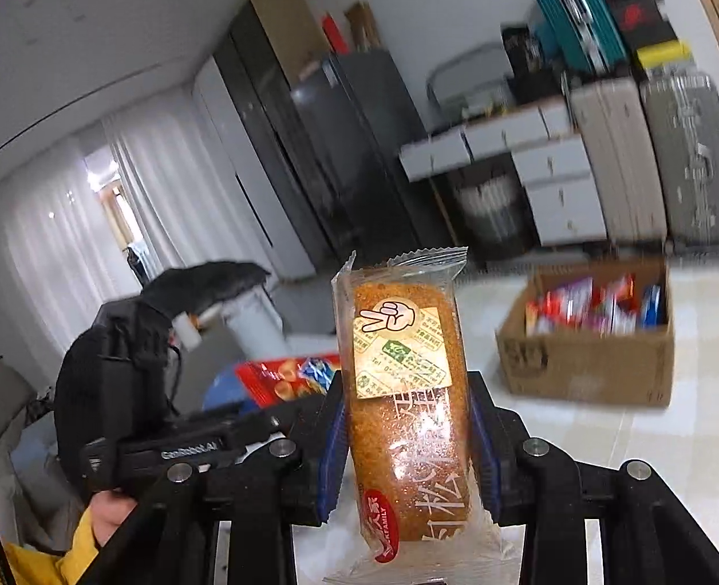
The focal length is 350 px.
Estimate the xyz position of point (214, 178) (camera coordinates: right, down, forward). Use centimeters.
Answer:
(-156.3, -118.7, 336.1)

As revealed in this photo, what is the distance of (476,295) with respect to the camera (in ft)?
2.277

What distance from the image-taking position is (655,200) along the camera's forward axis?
3.418ft

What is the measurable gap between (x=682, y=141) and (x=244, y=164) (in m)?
3.341

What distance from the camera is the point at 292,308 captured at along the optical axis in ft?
9.982

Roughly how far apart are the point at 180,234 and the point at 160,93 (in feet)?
5.256

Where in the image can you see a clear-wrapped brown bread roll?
(407, 403)

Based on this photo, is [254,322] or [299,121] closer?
[254,322]

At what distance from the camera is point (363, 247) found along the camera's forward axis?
8.479ft

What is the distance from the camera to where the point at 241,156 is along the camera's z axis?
307.0 centimetres

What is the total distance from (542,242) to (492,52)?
113.4 centimetres

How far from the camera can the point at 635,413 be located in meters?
0.272

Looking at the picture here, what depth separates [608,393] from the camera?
11.70 inches

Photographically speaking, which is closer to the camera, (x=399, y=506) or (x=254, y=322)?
(x=399, y=506)

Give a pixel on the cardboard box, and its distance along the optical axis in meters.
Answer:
(591,362), 0.297 meters

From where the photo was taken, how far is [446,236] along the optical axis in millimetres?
2198

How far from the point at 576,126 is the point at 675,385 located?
1.359 m

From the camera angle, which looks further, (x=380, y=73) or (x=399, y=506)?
(x=380, y=73)

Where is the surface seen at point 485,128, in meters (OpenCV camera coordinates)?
(0.576, -0.788, 1.462)
